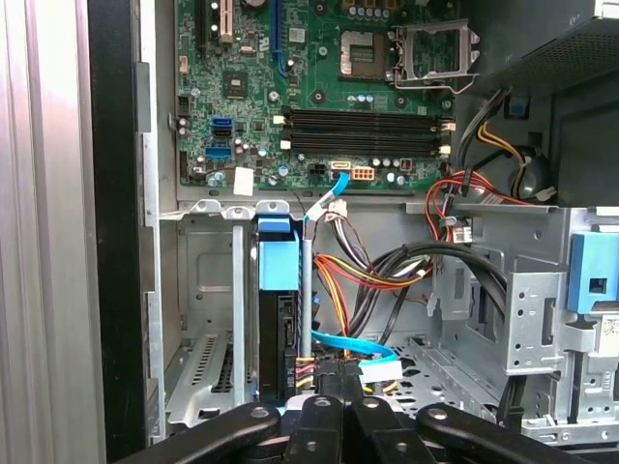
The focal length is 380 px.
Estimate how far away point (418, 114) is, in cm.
34.3
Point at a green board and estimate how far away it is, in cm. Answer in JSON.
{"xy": [312, 34], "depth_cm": 33.3}
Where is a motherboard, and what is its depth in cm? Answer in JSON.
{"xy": [288, 96], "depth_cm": 33.3}
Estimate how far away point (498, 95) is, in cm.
34.3
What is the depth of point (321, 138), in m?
0.335
